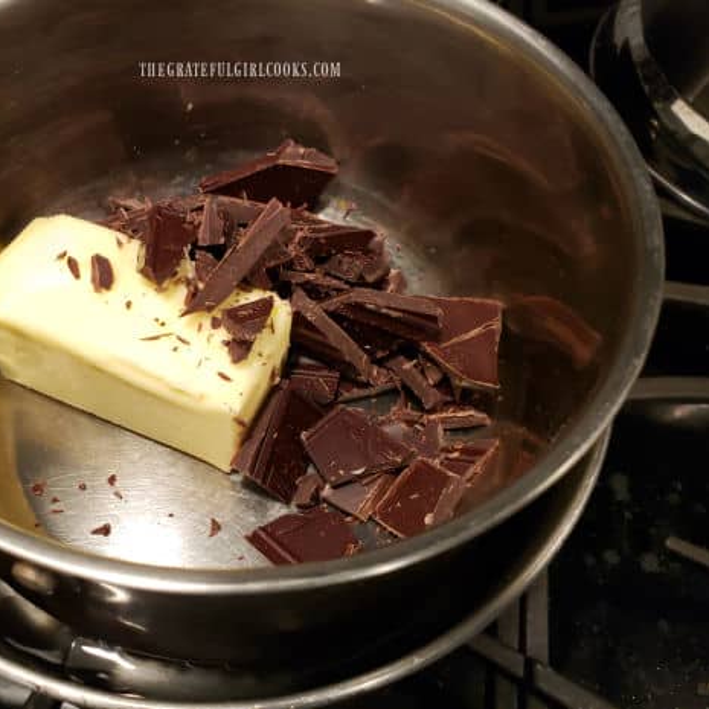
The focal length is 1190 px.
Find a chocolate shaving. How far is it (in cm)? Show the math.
Location: (278, 176)
Edge pixels: (200, 186), (337, 168)
Span in pixels = sqrt((337 - 200)^2 + (186 - 168)^2) = 138 px
True span ≈ 3.9 cm
Distance from the camera = focal length * true span / span in pixels = 1190 * 3.9 / 138 = 33.6 cm
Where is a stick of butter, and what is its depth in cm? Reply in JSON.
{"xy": [124, 337], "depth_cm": 30.0}
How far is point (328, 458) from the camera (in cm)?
31.0
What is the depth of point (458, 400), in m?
0.32
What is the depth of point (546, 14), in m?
0.34
